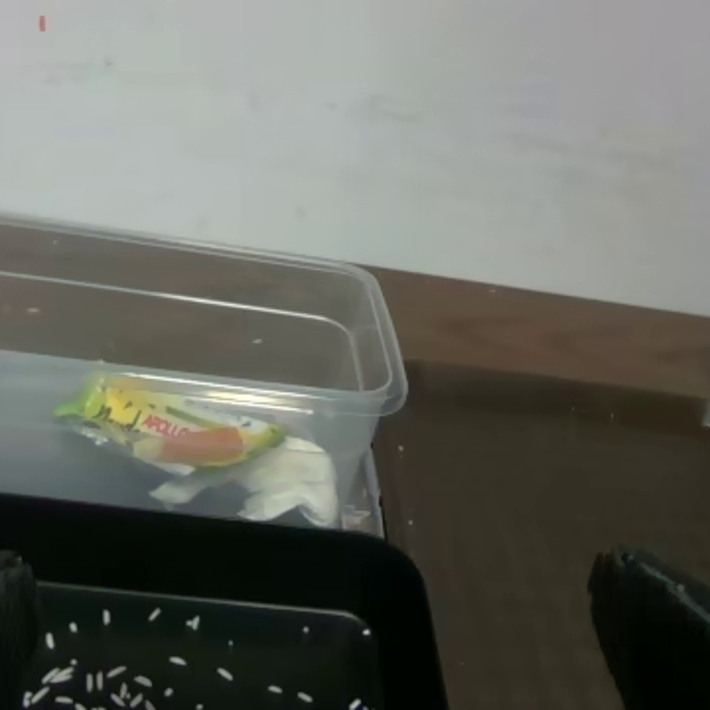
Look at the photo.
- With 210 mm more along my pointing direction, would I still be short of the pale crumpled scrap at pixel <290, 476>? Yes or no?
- No.
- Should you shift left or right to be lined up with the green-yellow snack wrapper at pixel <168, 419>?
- Left.
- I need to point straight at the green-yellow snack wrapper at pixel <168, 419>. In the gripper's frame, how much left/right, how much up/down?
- Left by 56 mm, then down by 63 mm.
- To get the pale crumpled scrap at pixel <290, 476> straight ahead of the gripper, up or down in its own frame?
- Down.
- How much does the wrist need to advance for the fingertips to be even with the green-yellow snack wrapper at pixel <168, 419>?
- 148 mm.
